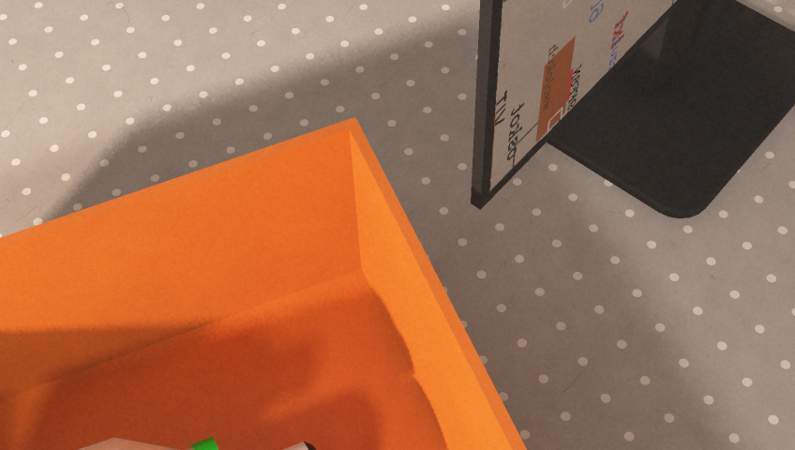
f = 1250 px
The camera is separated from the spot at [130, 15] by 107.5 cm.
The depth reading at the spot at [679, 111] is 99.1 cm.
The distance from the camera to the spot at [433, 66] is 103.6 cm.
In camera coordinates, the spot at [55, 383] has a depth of 87.6 cm.
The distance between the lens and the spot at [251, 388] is 87.0 cm.
